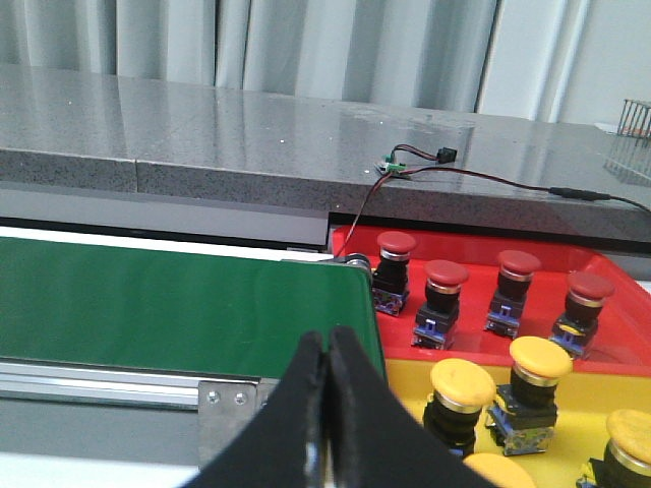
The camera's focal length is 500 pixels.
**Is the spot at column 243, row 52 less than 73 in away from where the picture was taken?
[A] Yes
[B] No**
[A] Yes

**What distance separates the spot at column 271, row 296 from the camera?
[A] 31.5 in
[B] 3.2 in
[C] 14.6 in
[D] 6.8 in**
[C] 14.6 in

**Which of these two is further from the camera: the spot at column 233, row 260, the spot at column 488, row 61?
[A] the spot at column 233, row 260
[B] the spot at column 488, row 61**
[B] the spot at column 488, row 61

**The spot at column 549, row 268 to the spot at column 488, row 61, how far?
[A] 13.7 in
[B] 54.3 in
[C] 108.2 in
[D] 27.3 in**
[D] 27.3 in

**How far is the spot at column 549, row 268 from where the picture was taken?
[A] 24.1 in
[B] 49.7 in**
[A] 24.1 in

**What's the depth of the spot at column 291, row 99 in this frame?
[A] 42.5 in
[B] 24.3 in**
[A] 42.5 in

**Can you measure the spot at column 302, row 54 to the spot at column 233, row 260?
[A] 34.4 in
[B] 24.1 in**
[A] 34.4 in

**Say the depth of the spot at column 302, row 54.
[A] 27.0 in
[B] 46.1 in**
[B] 46.1 in

